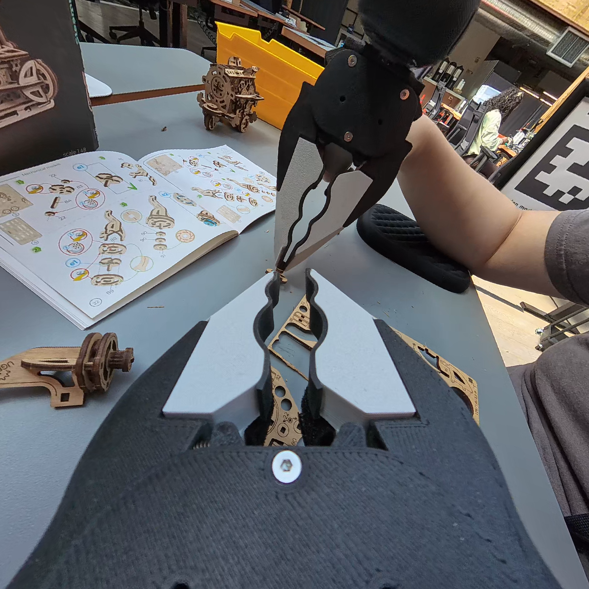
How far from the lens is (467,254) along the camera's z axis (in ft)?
1.116

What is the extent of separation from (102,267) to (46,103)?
148mm

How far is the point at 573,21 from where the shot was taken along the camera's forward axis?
4.601 metres

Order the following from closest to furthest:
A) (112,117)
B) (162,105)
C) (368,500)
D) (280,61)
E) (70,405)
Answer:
(368,500) → (70,405) → (112,117) → (162,105) → (280,61)

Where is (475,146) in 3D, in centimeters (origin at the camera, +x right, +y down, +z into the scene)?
(206.7, -169.8, 282.9)

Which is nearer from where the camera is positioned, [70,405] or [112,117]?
[70,405]

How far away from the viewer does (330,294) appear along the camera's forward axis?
0.362 ft

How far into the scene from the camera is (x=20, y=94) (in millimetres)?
179

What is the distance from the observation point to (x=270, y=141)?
451 millimetres

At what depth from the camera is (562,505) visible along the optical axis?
0.664ft

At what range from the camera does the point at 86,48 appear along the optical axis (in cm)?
41.3

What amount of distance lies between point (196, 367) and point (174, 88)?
56.3 cm

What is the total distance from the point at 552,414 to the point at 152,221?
0.408 meters

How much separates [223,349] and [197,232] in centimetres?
16.3

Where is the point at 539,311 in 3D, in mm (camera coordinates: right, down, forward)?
(2154, 150, 2170)

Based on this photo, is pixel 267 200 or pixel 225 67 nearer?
pixel 267 200

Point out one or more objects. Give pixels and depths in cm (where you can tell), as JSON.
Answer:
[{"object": "kit box", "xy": [41, 79], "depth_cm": 18.5}, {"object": "wheel-and-arm wooden subassembly", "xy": [89, 366], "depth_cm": 11.7}, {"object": "open instruction booklet", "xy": [127, 223], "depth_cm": 19.7}, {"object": "yellow bin", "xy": [264, 76]}, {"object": "finished wooden model", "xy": [229, 92], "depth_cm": 35.6}]

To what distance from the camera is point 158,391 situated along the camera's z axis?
0.227 feet
